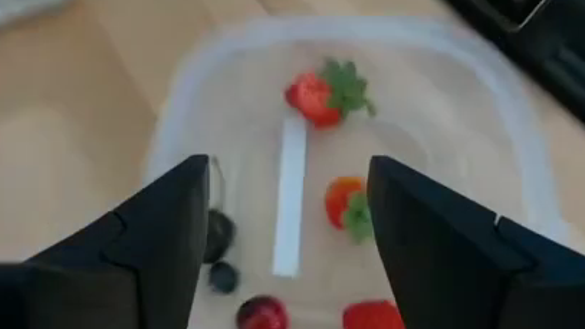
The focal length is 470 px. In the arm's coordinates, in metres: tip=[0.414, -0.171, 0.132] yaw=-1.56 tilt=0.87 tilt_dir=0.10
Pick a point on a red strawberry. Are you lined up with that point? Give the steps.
Red strawberry: at (316, 98)
Spot straight below the gripper: (300, 269)
Error right in the image ≈ 0.013 m
Error up in the image ≈ 0.079 m
Image right, in the arm's axes = (cos(yaw), sin(yaw)) = (cos(-1.56), sin(-1.56)) = (0.011, -1.000)
Image up, in the arm's axes = (-sin(yaw), cos(yaw)) = (1.000, 0.011)
Move = error right × image right + error up × image up = 0.013 × (0.011, -1.000) + 0.079 × (1.000, 0.011) = (0.079, -0.012) m
New position = tip + move = (0.414, -0.171) + (0.079, -0.012) = (0.493, -0.183) m
Distance to move = √(0.079² + (-0.012)²) = 0.080 m
Lined up (within 0.02 m)? 0.080 ≥ 0.02, so no
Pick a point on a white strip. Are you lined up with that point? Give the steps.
White strip: at (288, 190)
Spot straight below the gripper: (300, 269)
Error right in the image ≈ -0.004 m
Error up in the image ≈ 0.038 m
Image right, in the arm's axes = (cos(yaw), sin(yaw)) = (cos(-1.56), sin(-1.56)) = (0.011, -1.000)
Image up, in the arm's axes = (-sin(yaw), cos(yaw)) = (1.000, 0.011)
Move = error right × image right + error up × image up = -0.004 × (0.011, -1.000) + 0.038 × (1.000, 0.011) = (0.038, 0.004) m
New position = tip + move = (0.414, -0.171) + (0.038, 0.004) = (0.452, -0.167) m
Distance to move = √(0.038² + 0.004²) = 0.038 m
Lined up (within 0.02 m)? 0.038 ≥ 0.02, so no
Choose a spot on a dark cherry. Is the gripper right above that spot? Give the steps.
Dark cherry: at (260, 318)
Spot straight below the gripper: (300, 269)
Error right in the image ≈ -0.017 m
Error up in the image ≈ -0.022 m
Image right, in the arm's axes = (cos(yaw), sin(yaw)) = (cos(-1.56), sin(-1.56)) = (0.011, -1.000)
Image up, in the arm's axes = (-sin(yaw), cos(yaw)) = (1.000, 0.011)
Move = error right × image right + error up × image up = -0.017 × (0.011, -1.000) + (-0.022) × (1.000, 0.011) = (-0.022, 0.017) m
New position = tip + move = (0.414, -0.171) + (-0.022, 0.017) = (0.392, -0.154) m
Distance to move = √((-0.022)² + 0.017²) = 0.028 m
Lined up (within 0.02 m)? 0.028 ≥ 0.02, so no
